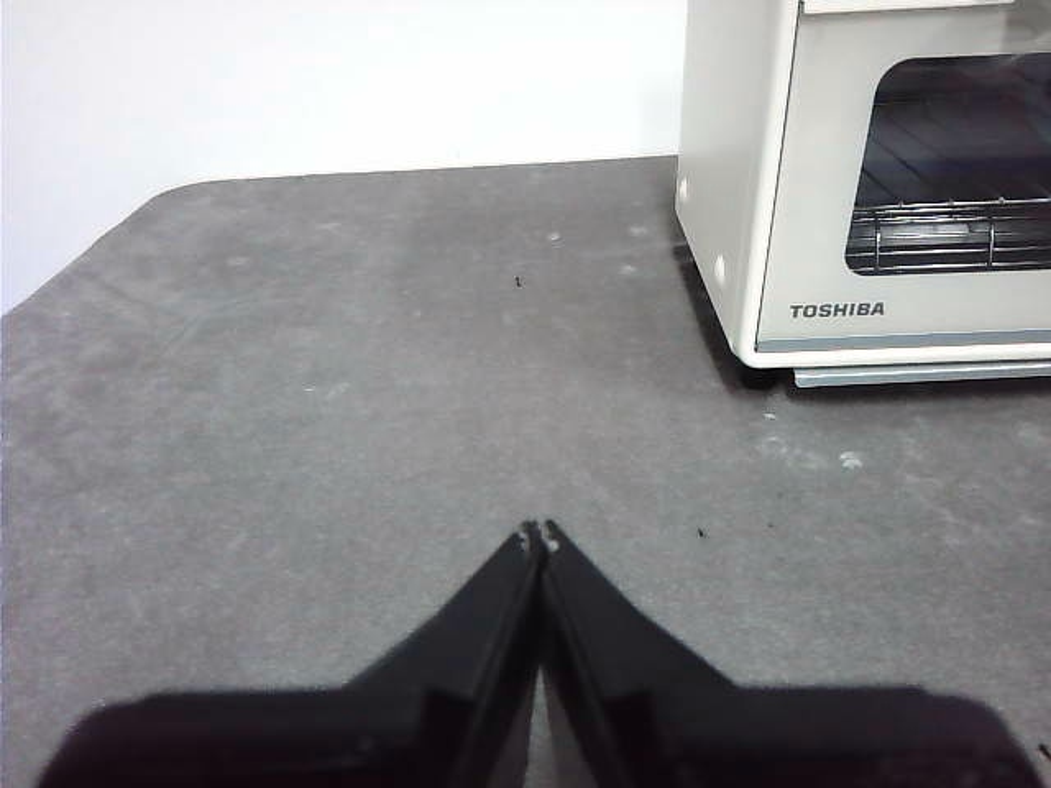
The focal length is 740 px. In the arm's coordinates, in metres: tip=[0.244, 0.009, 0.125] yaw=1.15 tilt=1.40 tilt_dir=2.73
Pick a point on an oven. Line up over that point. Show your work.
Oven: at (862, 204)
Spot straight below the gripper: below the picture
Offset right in the picture ≈ 0.135 m
Offset up in the picture ≈ 0.219 m
Picture right, in the arm's axes = (cos(yaw), sin(yaw)) = (cos(1.15), sin(1.15)) = (0.408, 0.913)
Picture up, in the arm's axes = (-sin(yaw), cos(yaw)) = (-0.913, 0.408)
Move = offset right · picture right + offset up · picture up = 0.135 · (0.408, 0.913) + 0.219 · (-0.913, 0.408) = (-0.145, 0.213) m
Target = tip + move = (0.244, 0.009) + (-0.145, 0.213) = (0.099, 0.222) m
Distance to move = √((-0.145)² + 0.213²) = 0.258 m
Lined up before the move (within 0.02 m)? 0.258 ≥ 0.02, so no
